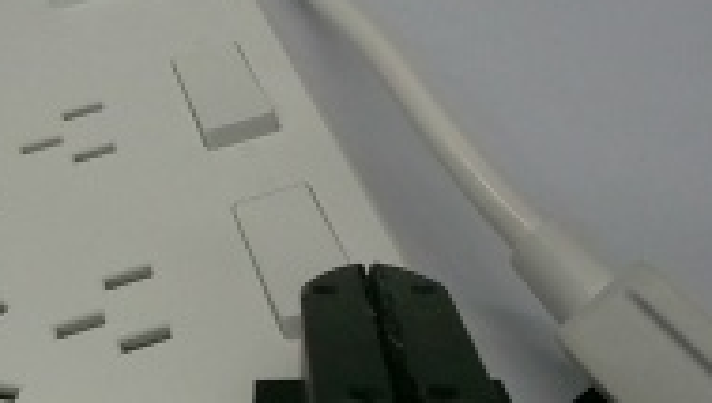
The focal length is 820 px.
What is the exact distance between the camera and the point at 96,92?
159 mm

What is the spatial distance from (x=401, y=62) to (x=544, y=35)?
0.06 metres

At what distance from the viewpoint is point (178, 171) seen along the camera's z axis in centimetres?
14.3

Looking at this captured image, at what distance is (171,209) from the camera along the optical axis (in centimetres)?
13.7

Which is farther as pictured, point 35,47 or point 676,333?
point 35,47

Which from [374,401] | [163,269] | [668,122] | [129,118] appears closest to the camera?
[374,401]

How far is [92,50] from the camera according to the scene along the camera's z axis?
0.551 feet

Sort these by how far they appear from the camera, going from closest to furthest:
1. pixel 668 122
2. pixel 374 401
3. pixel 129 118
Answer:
1. pixel 374 401
2. pixel 129 118
3. pixel 668 122

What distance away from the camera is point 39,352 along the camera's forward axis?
118mm

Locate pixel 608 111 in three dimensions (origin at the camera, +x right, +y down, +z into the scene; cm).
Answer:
(5.5, -1.9, 18.8)

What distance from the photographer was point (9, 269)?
12.9cm

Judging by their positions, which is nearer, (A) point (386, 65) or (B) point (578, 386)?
(B) point (578, 386)

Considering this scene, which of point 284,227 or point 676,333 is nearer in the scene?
point 676,333

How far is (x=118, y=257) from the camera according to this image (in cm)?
13.0

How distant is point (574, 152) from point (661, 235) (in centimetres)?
2.7

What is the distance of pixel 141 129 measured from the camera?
0.15 m

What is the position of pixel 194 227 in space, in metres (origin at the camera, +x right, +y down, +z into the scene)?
(-0.027, 0.004, 0.134)

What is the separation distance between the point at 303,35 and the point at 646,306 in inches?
4.92

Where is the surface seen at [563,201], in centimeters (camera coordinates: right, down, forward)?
(4.1, 0.0, 16.9)

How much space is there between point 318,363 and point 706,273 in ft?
0.33

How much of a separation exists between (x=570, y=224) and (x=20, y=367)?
106mm

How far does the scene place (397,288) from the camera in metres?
0.10

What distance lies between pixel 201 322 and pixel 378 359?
0.151 feet
